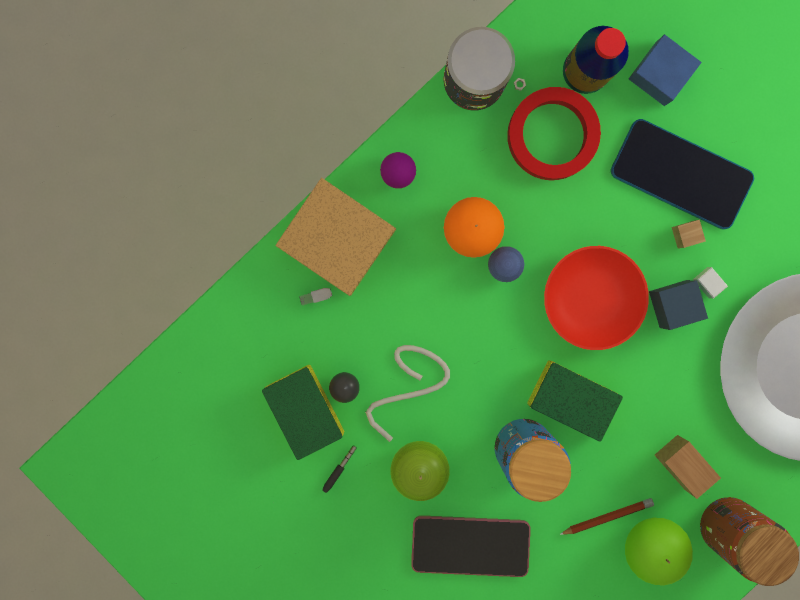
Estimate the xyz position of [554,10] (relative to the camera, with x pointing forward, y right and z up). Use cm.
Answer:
(116.8, 18.5, 34.8)

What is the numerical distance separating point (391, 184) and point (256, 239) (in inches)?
39.85

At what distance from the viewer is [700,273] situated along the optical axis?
1.17 m

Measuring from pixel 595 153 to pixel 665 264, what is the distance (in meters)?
0.16

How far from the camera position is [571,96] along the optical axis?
1147 millimetres

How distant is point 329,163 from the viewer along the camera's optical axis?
210.5 cm

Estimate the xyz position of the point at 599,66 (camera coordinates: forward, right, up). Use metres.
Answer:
(1.059, 0.217, 0.254)

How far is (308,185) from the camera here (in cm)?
210.7

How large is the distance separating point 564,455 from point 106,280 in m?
1.37

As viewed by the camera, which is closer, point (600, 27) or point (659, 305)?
point (600, 27)

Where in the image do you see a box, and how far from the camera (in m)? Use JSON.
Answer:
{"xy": [335, 237], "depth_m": 1.134}

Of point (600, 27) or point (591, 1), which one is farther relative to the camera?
point (591, 1)

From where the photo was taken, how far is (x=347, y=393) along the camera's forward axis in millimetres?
1144

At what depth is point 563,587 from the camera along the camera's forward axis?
1185 millimetres

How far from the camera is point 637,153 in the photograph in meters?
1.16

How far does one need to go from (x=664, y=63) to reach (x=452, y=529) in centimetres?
60.5

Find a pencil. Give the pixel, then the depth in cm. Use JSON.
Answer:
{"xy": [609, 516], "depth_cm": 117.3}

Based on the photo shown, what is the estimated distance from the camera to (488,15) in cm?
209.7
